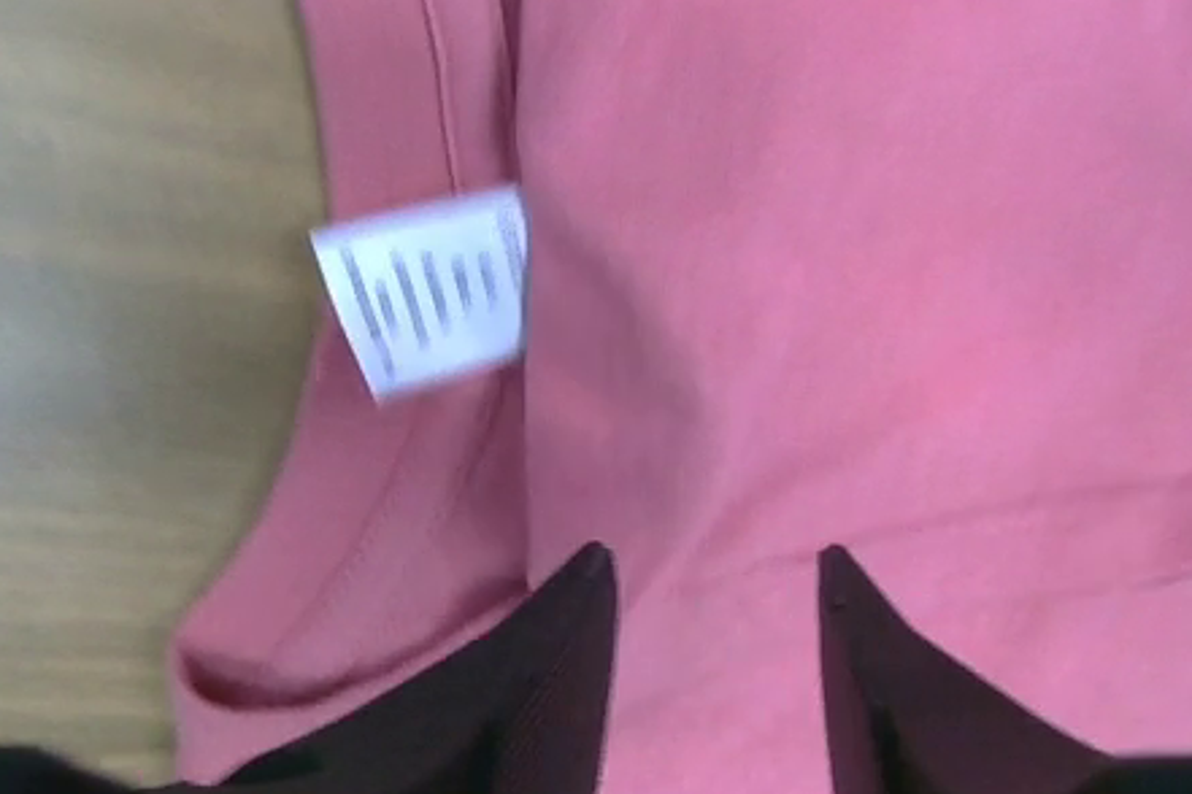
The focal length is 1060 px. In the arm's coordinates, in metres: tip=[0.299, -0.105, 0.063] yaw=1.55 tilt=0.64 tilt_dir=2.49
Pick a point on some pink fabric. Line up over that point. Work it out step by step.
Pink fabric: at (1058, 179)
Where the gripper would land: (603, 440)
Error right in the picture ≈ 0.097 m
Error up in the picture ≈ 0.042 m
Picture right, in the arm's axes = (cos(yaw), sin(yaw)) = (cos(1.55), sin(1.55)) = (0.021, 1.000)
Picture up, in the arm's axes = (-sin(yaw), cos(yaw)) = (-1.000, 0.021)
Move = error right × picture right + error up × picture up = 0.097 × (0.021, 1.000) + 0.042 × (-1.000, 0.021) = (-0.040, 0.098) m
Target = tip + move = (0.299, -0.105) + (-0.040, 0.098) = (0.259, -0.007) m
Distance to move = √((-0.040)² + 0.098²) = 0.106 m
Lined up to begin with (within 0.02 m)? 0.106 ≥ 0.02, so no
